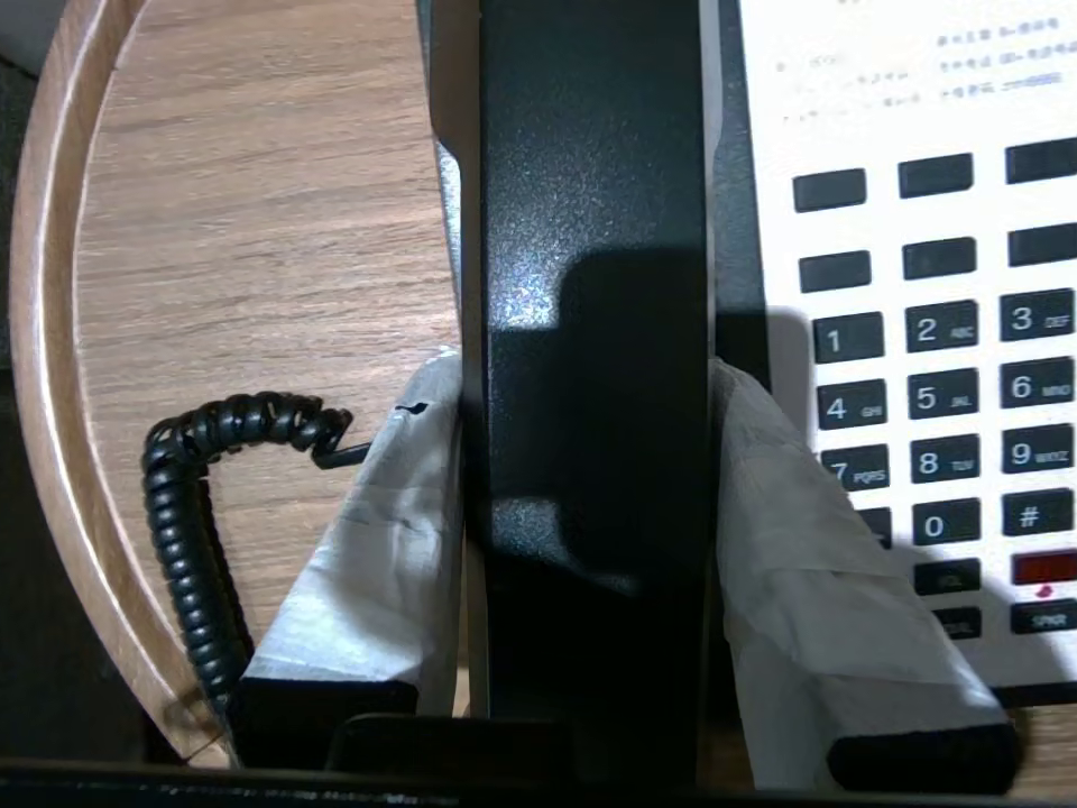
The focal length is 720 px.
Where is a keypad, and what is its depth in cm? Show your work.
Position in the image: (939, 323)
Edge pixels: (907, 330), (976, 322)
Size in the image = √((976 - 907)² + (330 - 322)²) = 69 px
Real size ≈ 1.6 cm
Distance = focal length × real size / size in the image = 720 × 1.6 / 69 = 16.7 cm
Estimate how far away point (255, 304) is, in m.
0.220
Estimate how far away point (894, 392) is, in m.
0.168
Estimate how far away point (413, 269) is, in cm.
21.6
